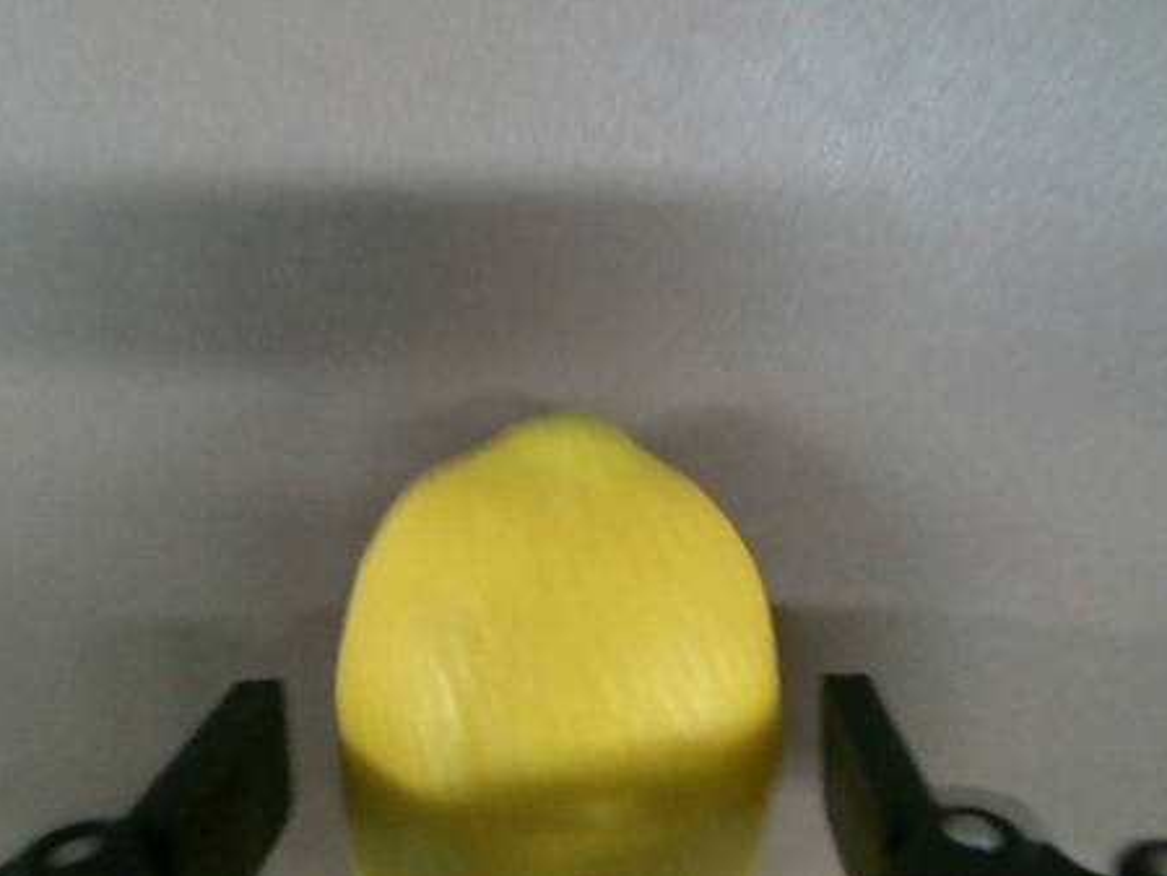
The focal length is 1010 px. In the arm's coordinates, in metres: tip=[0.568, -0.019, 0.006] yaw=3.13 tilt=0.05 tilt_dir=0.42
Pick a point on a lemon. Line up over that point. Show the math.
Lemon: at (554, 695)
Where the gripper would land: (556, 700)
Error right in the image ≈ 0.005 m
Error up in the image ≈ 0.025 m
Image right, in the arm's axes = (cos(yaw), sin(yaw)) = (cos(3.13), sin(3.13)) = (-1.000, 0.012)
Image up, in the arm's axes = (-sin(yaw), cos(yaw)) = (-0.012, -1.000)
Move = error right × image right + error up × image up = 0.005 × (-1.000, 0.012) + 0.025 × (-0.012, -1.000) = (-0.005, -0.025) m
New position = tip + move = (0.568, -0.019) + (-0.005, -0.025) = (0.563, -0.044) m
Length of the move = √((-0.005)² + (-0.025)²) = 0.025 m
Lined up before moving (within 0.02 m)? 0.025 ≥ 0.02, so no
